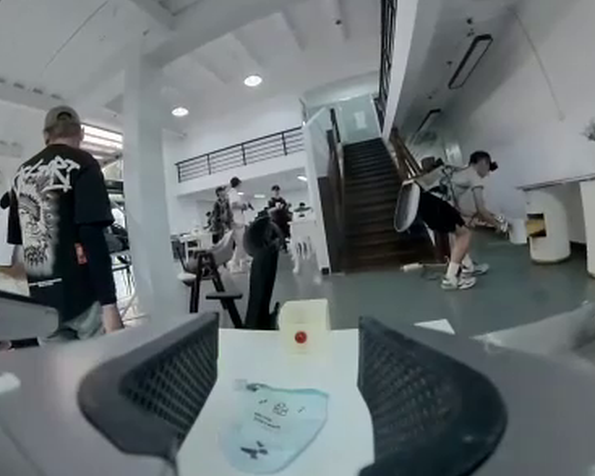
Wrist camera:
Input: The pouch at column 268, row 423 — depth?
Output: Estimated at 37 cm.
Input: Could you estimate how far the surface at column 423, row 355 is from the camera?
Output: I'd say 6 cm.
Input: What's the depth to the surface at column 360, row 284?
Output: Its depth is about 266 cm.
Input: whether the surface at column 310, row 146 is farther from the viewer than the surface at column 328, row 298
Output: Yes
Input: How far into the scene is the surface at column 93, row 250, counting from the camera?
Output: Its depth is about 69 cm.
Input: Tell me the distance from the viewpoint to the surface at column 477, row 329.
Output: I'd say 129 cm.
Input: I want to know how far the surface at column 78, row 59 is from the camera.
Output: 144 cm, roughly.
